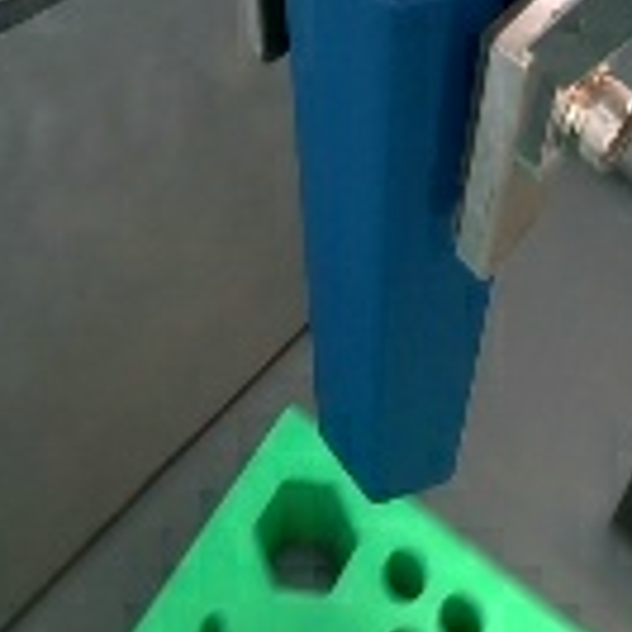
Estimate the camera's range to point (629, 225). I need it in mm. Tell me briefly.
The range from the camera to point (629, 225) is 580 millimeters.
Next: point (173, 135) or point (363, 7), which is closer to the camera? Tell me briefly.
Looking at point (173, 135) and point (363, 7), what sits nearer the lens is point (363, 7).
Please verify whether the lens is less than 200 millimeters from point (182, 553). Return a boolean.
false
